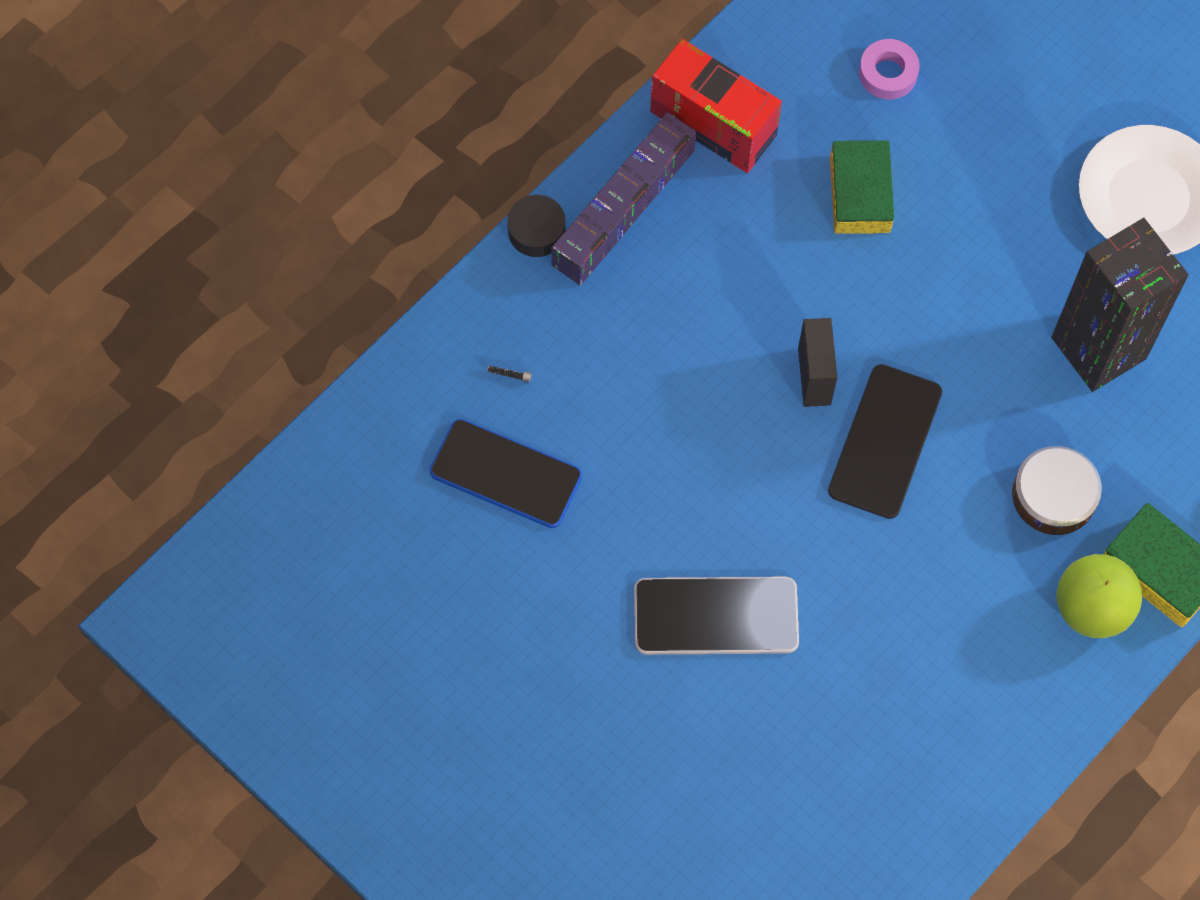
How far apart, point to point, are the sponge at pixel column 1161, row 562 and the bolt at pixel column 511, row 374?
2.2 feet
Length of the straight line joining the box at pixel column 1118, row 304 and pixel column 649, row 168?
1.7 feet
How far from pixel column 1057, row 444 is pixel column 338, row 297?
3.6 feet
